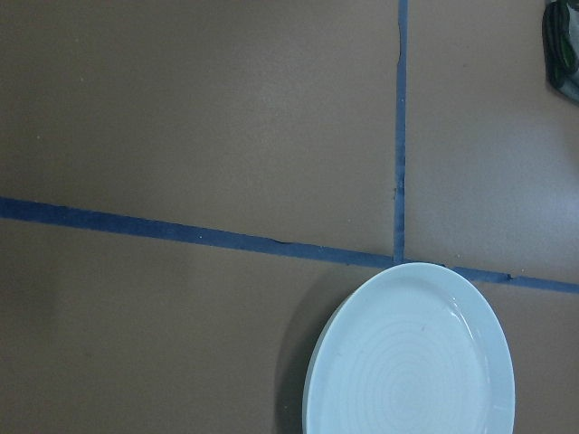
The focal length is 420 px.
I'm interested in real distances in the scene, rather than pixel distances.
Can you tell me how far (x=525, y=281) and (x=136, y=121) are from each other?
13.50 inches

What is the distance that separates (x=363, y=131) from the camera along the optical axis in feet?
1.013

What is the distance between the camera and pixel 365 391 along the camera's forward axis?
0.277 meters

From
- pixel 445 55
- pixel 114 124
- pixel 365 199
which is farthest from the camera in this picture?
pixel 445 55

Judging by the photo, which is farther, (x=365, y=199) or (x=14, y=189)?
(x=365, y=199)

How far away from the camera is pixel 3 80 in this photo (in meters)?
0.207

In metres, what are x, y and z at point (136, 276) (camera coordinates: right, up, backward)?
(-0.082, -0.030, -0.224)

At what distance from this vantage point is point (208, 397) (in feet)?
0.766

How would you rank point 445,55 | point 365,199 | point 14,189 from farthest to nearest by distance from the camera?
1. point 445,55
2. point 365,199
3. point 14,189

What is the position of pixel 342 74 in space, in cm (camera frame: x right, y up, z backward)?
(3.8, 10.6, -30.7)

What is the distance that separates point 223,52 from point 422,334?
237 mm

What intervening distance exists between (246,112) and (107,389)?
6.90 inches

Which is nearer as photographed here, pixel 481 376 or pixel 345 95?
pixel 345 95

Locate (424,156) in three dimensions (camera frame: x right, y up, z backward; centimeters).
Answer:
(10.7, 5.0, -33.5)

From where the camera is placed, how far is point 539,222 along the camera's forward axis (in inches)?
15.47

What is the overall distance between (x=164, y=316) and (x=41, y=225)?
0.076 m

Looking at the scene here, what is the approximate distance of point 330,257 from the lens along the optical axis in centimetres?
28.2

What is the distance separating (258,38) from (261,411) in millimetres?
235

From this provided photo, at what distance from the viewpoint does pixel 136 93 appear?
23.6 cm

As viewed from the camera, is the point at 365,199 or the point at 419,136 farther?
the point at 419,136

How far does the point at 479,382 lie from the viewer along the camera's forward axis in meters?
0.324

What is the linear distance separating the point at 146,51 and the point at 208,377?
0.619 feet

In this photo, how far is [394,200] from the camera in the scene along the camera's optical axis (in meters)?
0.315
